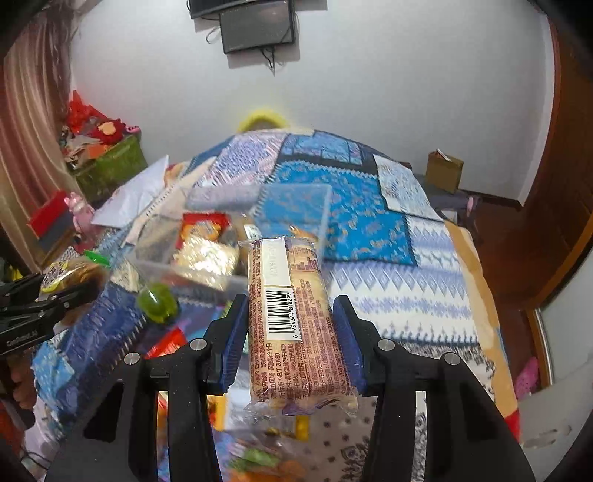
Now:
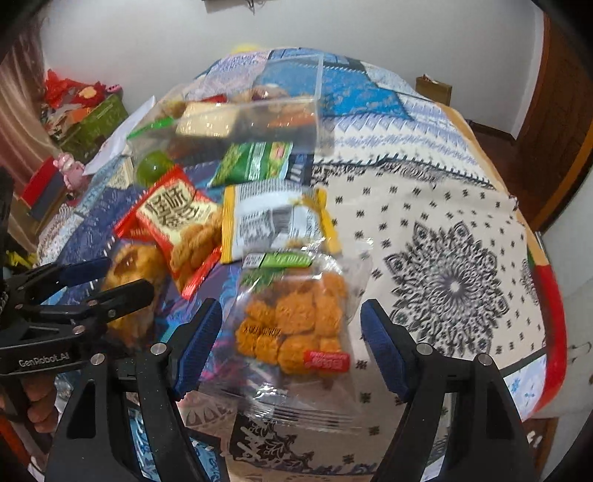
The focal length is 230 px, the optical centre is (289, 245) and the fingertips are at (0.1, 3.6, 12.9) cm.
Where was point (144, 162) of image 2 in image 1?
[146, 292]
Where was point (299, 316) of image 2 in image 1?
out of view
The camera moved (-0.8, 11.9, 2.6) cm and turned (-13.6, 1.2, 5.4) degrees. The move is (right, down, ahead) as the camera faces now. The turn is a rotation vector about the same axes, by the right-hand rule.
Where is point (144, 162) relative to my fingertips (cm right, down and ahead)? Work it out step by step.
Same point in image 1: (146, 292)
Lens distortion: too large to triangulate
Estimated depth ~ 21.9 cm
Right of the camera ~ -17.2 cm
Down from the camera ~ -9.9 cm
Offset = (right, down, depth) - fingertips = (-17.2, -9.9, 21.9) - (0.1, 3.6, 12.9) = (-17.3, -13.5, 9.0) cm
Between the fingers? no
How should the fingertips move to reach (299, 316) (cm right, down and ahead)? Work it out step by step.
Same point in image 1: out of view, so can't triangulate
Estimated depth ~ 10.7 cm
Right of the camera = (x - centre x) * depth / focal length = (299 - 289) * 10.7 / 230 = 0.5 cm
Down from the camera = (y - centre y) * depth / focal length = (316 - 245) * 10.7 / 230 = 3.3 cm
Offset = (right, down, depth) - fingertips = (0.5, 3.3, 10.7) - (0.1, 3.6, 12.9) = (0.4, -0.3, -2.2) cm
Between the fingers? yes
